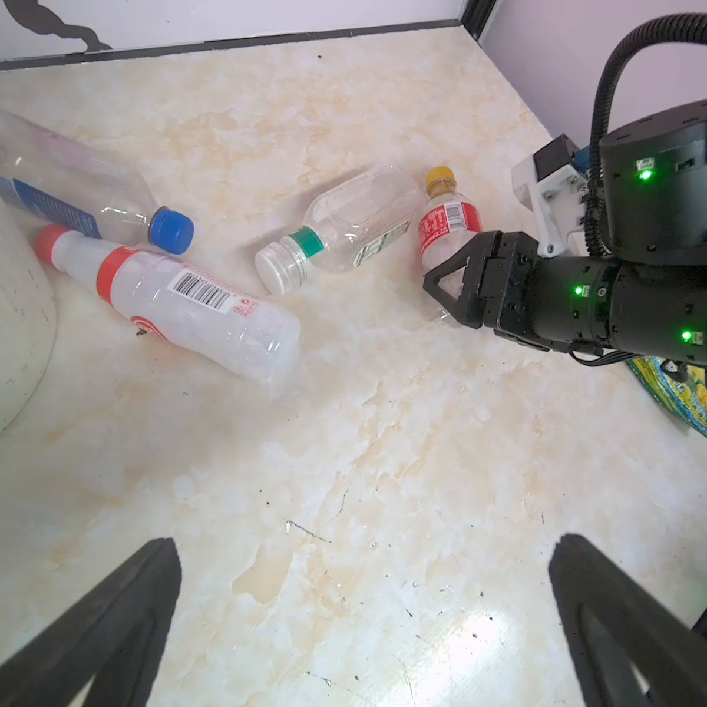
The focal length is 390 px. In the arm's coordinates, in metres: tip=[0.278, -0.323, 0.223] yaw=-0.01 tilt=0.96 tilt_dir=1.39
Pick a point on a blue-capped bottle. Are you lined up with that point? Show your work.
Blue-capped bottle: pixel (51, 175)
Where the gripper would land if lowered vertically: (286, 557)
Offset right in the picture ≈ -0.195 m
Offset up in the picture ≈ 0.236 m
Picture right, in the arm's axes = (cos(yaw), sin(yaw)) = (cos(-0.01), sin(-0.01)) = (1.000, -0.010)
Picture up, in the arm's axes = (-sin(yaw), cos(yaw)) = (0.010, 1.000)
Move = offset right · picture right + offset up · picture up = -0.195 · (1.000, -0.010) + 0.236 · (0.010, 1.000) = (-0.193, 0.238) m
New position = tip + move = (0.278, -0.323) + (-0.193, 0.238) = (0.085, -0.085) m
Length of the move = √((-0.193)² + 0.238²) = 0.306 m
Lined up (within 0.02 m)? 0.306 ≥ 0.02, so no
